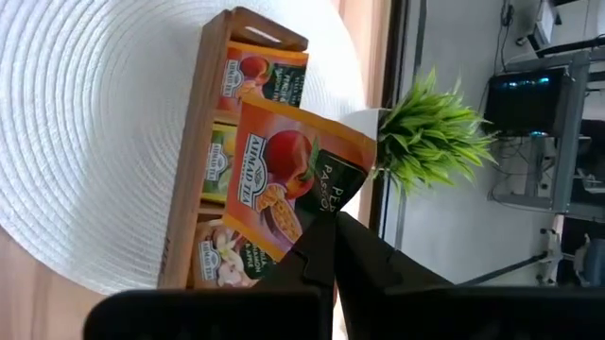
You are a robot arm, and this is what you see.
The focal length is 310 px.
Question: In this picture, how far from the camera is the red-orange tea sachet at (287, 184)? Answer in centimeters.
Answer: 11.9 centimetres

Question: Pixel (261, 148) closer than 20 centimetres to the lens?
Answer: yep

Question: How far does the camera sit from pixel (579, 205)? Answer in centimeters.
Answer: 249.2 centimetres

Question: is pixel (233, 224) behind pixel (121, 156) depth-wise
Answer: nope

Question: What distance separates pixel (233, 224) from the red-orange tea sachet at (287, 184)? Answer in centimeters.
Answer: 4.4 centimetres

Question: Does pixel (332, 134) appear closer to the camera than pixel (527, 239) in this picture?
Answer: yep

Question: how far between pixel (121, 156) and pixel (527, 239)
Answer in centimeters.
Answer: 446.4 centimetres

